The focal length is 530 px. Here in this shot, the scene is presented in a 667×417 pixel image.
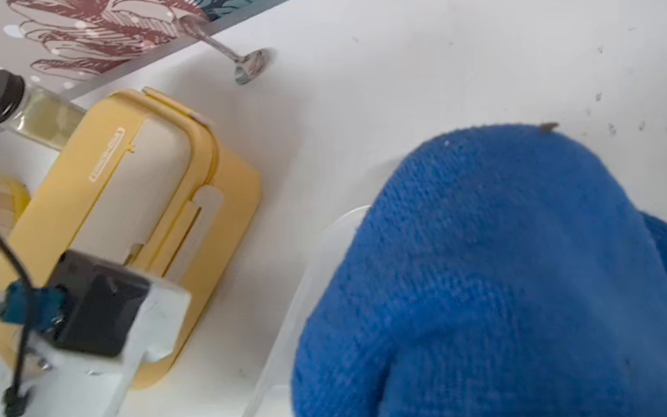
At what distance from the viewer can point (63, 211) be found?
1.403 feet

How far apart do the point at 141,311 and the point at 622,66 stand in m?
0.31

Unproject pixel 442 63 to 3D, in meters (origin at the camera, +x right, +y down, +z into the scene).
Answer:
(0.087, -0.107, 0.404)

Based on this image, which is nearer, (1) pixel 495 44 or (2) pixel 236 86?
(1) pixel 495 44

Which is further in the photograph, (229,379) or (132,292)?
(229,379)

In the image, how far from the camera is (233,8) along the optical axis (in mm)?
585

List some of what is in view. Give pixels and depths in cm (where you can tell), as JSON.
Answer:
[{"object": "bunched blue cloth", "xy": [509, 353]}, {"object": "yellow lunch box", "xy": [140, 219], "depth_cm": 38.5}, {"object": "spoon", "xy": [242, 63], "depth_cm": 50.9}]

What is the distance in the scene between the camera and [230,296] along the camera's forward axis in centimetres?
44.1

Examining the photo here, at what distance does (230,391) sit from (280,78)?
24.4 cm

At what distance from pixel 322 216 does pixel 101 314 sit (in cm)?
20.9

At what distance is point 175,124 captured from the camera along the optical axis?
40.6 cm

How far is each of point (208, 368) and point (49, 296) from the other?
0.709 feet

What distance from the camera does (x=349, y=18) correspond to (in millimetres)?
467

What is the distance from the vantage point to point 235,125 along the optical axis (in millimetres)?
496

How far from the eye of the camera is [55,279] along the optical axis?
0.790 feet

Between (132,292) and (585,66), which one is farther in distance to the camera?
(585,66)

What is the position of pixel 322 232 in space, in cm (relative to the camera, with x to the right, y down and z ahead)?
(-0.5, 1.6, 41.3)

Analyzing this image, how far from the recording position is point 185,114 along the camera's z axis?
1.368 ft
